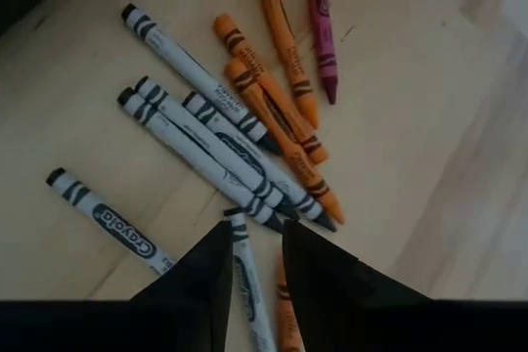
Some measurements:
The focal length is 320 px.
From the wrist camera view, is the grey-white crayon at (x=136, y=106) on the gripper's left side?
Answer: Yes
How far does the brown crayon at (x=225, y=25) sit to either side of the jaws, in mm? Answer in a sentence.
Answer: Lining my fingers up with the brown crayon at (x=225, y=25) takes a sideways move of 12 millimeters left.
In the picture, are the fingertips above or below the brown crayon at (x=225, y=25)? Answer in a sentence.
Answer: The fingertips appear below the brown crayon at (x=225, y=25) in the picture.
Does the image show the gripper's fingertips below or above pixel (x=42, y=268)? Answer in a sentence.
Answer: The gripper's fingertips appear above pixel (x=42, y=268) in the image.
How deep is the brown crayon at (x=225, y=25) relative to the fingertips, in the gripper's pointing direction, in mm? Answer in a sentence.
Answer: Counting only the direction the gripper points, the brown crayon at (x=225, y=25) is ahead of the jaw tips by 65 millimeters.
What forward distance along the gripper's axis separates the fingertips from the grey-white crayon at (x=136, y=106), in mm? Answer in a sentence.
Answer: Projected onto the approach axis, the distance from the fingertips to the grey-white crayon at (x=136, y=106) comes to 36 millimeters.
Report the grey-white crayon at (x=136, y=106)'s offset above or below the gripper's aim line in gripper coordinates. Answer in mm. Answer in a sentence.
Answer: The up/down offset of the grey-white crayon at (x=136, y=106) from the tool axis, in the gripper's own frame, is 37 millimeters up.
